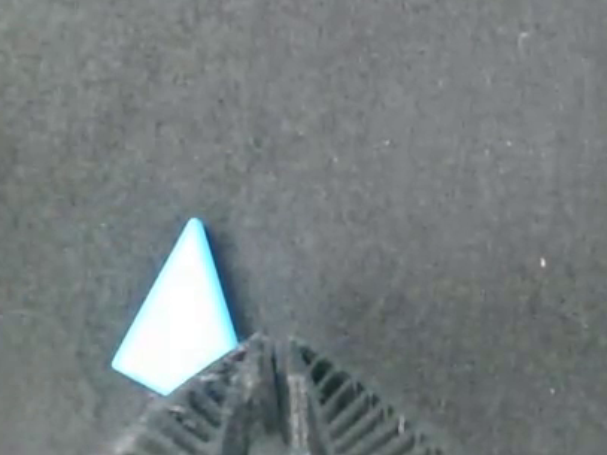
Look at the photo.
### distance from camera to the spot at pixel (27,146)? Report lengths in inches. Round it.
6 in

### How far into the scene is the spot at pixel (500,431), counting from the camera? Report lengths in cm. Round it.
15 cm

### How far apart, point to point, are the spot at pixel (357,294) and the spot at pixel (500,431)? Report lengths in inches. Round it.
2 in

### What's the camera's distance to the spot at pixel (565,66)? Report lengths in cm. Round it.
16 cm

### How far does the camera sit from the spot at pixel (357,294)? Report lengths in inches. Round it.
6 in

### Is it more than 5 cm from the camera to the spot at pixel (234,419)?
Yes

